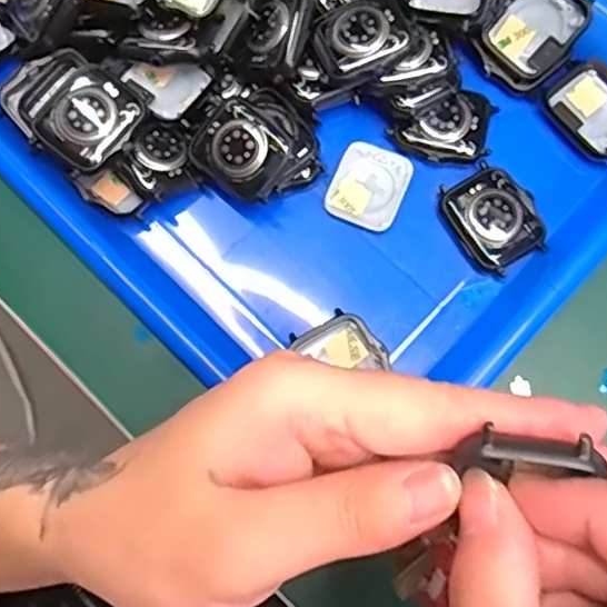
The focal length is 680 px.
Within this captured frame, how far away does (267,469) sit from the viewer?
0.588 feet

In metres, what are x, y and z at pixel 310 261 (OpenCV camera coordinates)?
(0.004, -0.020, 0.318)

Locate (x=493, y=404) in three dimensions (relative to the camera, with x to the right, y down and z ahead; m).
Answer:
(0.048, 0.025, 0.174)

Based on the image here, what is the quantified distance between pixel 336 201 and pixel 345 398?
0.152 meters

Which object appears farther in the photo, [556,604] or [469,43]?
[469,43]

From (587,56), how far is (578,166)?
5.2cm

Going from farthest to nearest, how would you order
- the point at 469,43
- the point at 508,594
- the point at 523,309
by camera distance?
the point at 469,43, the point at 523,309, the point at 508,594

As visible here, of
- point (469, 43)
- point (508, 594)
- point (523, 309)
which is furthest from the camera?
point (469, 43)

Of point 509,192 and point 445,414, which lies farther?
point 509,192

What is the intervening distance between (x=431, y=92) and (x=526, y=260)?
3.44 inches

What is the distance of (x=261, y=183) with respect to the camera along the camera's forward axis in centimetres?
29.5

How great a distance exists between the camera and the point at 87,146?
28.9cm

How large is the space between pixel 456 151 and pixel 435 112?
0.021m

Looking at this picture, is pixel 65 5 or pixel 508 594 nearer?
pixel 508 594

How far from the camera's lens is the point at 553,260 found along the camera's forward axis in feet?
0.957

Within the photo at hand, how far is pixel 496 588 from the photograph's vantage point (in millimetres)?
162

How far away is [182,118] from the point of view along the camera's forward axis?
303mm

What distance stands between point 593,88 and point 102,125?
229 millimetres

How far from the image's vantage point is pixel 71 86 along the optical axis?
290mm

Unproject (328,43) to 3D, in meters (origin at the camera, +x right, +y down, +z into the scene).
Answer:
(0.011, -0.116, 0.295)

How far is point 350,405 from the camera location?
0.176 meters

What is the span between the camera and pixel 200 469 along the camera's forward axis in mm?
178

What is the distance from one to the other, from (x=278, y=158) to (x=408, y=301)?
0.287 feet
